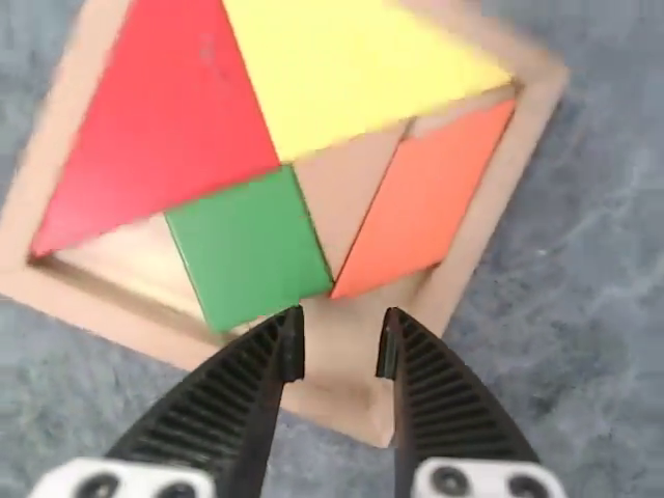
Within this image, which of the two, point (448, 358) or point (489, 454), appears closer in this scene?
point (489, 454)

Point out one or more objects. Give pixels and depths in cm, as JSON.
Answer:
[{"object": "square wooden tray", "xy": [481, 224], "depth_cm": 14.3}]

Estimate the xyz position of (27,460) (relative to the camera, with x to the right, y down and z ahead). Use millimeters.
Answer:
(-90, 65, 141)

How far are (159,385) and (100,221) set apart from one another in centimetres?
5.2

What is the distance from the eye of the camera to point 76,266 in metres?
0.14

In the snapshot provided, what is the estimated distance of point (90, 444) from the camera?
0.467ft

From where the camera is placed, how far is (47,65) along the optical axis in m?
0.13

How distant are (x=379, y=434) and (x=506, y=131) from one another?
0.10 metres

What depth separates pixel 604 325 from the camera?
0.15 meters

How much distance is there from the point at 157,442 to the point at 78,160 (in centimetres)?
8.3

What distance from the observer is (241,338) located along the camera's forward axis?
111 mm

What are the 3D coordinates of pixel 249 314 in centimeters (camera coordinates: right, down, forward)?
(-2.3, 2.1, 13.8)

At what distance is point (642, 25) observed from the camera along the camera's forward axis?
14.6cm

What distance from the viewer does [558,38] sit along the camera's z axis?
0.471 ft

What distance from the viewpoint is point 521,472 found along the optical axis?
7.5cm

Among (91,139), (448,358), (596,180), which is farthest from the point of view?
(596,180)

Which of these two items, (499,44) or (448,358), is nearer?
(448,358)

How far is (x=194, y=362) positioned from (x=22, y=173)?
70 millimetres
